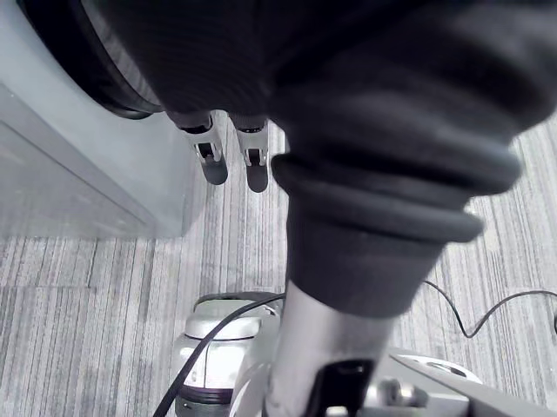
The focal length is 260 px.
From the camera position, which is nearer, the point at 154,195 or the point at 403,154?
the point at 403,154

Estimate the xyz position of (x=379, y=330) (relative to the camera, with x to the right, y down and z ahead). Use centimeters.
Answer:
(1.7, 2.2, 5.1)

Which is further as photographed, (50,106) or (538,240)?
(538,240)

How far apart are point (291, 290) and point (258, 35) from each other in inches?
2.19

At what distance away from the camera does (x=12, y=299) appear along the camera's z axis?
1.735 ft

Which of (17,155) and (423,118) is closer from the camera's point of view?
(423,118)

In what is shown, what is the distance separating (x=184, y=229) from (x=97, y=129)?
0.341 m

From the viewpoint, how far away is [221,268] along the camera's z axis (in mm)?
586

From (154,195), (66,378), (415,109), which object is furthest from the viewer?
(66,378)

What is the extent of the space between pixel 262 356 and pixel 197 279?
20.80 inches

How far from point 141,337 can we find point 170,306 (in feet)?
0.259

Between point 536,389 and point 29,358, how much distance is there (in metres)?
1.123

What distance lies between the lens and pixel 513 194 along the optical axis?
74.3cm

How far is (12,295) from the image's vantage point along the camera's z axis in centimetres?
53.0

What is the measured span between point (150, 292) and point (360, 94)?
0.623 m

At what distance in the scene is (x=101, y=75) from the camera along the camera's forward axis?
24.4 cm

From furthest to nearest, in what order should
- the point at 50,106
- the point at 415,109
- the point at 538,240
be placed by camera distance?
the point at 538,240 > the point at 50,106 > the point at 415,109

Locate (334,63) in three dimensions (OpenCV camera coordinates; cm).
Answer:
(0.8, -2.6, 4.6)

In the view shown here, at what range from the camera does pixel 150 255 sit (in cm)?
57.4

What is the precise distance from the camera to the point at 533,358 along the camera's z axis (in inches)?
25.45

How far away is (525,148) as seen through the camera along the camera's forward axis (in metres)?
0.781

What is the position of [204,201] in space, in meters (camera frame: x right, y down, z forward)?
(-0.192, -0.035, 0.613)

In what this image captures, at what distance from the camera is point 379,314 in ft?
0.162
